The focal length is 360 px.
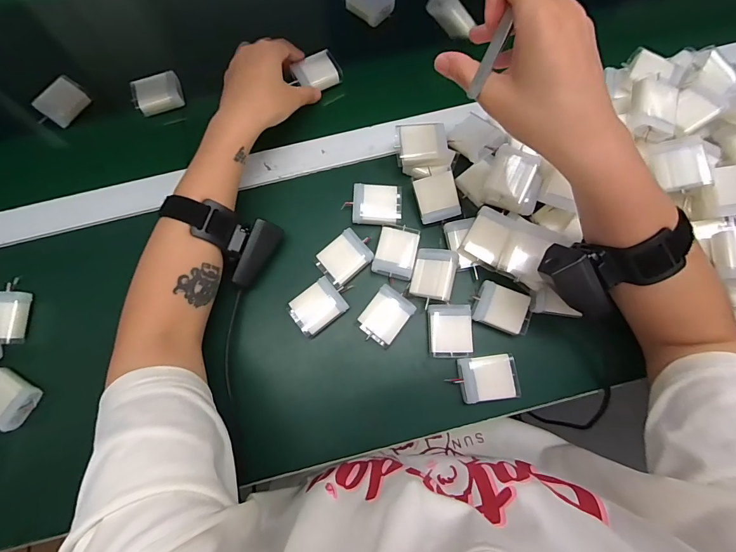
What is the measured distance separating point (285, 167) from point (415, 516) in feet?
1.157

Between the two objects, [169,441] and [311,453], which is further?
[311,453]

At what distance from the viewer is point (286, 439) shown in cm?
34.5

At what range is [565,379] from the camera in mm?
357

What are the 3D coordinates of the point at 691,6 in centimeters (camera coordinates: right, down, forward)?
(118.2, -98.5, 133.1)

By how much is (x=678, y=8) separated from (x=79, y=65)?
234.6cm

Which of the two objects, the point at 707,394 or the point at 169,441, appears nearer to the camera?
the point at 169,441

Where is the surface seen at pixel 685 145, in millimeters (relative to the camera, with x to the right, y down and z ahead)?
(297, -122, 341)

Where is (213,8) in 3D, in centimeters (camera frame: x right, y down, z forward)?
(-52.8, -91.4, 124.4)

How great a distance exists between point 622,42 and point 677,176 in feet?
5.869

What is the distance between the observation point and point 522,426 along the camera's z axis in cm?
40.0

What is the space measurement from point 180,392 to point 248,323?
0.388 ft

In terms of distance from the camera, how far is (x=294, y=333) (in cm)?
37.2

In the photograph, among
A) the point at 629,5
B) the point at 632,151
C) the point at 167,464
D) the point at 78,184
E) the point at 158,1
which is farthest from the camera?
the point at 629,5

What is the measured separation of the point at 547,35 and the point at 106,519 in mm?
360

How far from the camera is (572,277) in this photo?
11.42 inches

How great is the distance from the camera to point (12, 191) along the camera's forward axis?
0.731 m

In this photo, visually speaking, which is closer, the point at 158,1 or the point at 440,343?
the point at 440,343

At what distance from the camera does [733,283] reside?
1.084 feet

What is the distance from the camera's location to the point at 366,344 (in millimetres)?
375

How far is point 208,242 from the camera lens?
0.316m

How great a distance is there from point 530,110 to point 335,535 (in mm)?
295

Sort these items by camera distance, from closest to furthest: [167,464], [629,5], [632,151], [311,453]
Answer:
[167,464] < [632,151] < [311,453] < [629,5]
